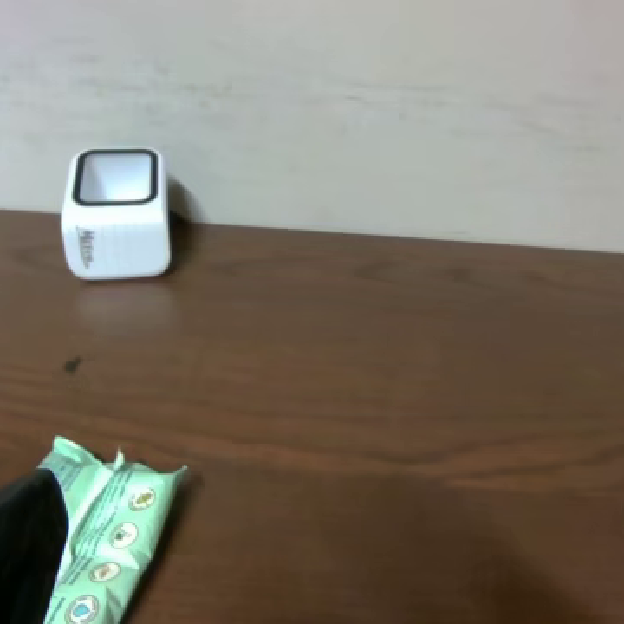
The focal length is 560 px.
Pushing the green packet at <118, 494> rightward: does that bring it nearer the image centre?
yes
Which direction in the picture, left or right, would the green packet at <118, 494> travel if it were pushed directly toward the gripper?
right
